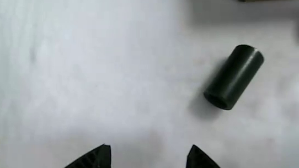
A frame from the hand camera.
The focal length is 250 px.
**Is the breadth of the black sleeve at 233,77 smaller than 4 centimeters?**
yes

